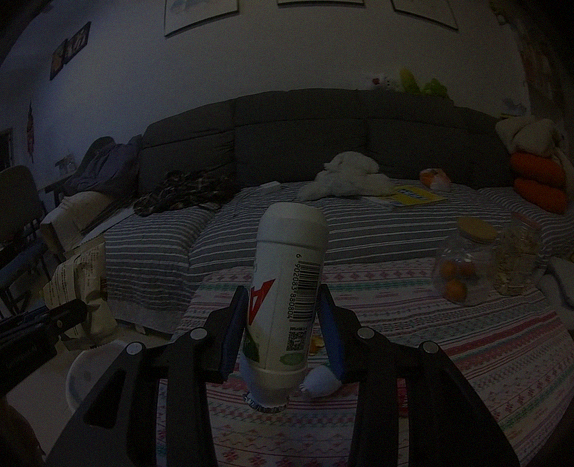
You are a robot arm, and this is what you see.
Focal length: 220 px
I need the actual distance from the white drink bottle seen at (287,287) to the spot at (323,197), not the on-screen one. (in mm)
582mm
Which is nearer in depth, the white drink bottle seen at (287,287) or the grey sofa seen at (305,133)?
The white drink bottle
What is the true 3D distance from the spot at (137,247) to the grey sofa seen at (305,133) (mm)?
753mm
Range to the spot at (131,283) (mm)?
532mm
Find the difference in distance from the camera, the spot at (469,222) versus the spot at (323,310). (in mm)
177mm
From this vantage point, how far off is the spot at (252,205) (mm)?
660mm
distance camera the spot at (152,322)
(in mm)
591mm
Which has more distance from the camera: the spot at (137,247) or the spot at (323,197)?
The spot at (323,197)
